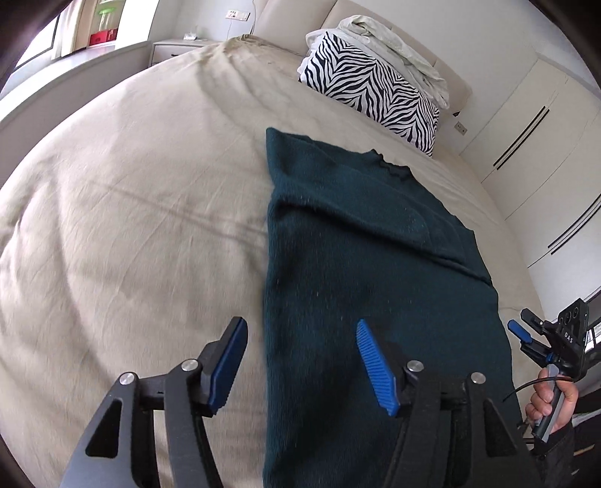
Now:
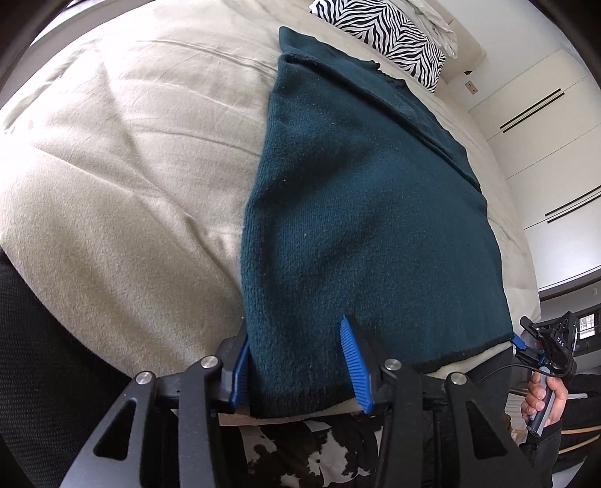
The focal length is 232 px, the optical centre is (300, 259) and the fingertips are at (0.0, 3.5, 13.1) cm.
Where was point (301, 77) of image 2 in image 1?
[299, 246]
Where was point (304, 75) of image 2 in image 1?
[303, 238]
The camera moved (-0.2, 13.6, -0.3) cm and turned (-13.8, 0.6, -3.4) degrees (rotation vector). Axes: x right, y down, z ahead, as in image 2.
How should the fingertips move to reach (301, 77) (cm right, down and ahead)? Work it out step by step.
In image 1: (299, 246)
Lens distortion: too large to triangulate
Depth: about 19.2 cm
Right of the camera: about 0.2 cm
Down from the camera: about -19.7 cm
Offset = (right, down, depth) - fingertips = (0.2, -19.7, 19.2) - (0.0, 3.5, 13.1) = (0.2, -23.2, 6.1) cm
Between the fingers? no
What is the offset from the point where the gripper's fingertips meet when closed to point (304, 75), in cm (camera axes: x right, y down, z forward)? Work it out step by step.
In image 1: (303, 238)
Lens distortion: too large to triangulate
Depth: about 19.6 cm
Right of the camera: about 0.5 cm
Down from the camera: about -20.5 cm
Offset = (right, down, depth) - fingertips = (0.5, -20.5, 19.6) - (0.0, 3.5, 13.1) = (0.5, -24.0, 6.5) cm
Between the fingers? no
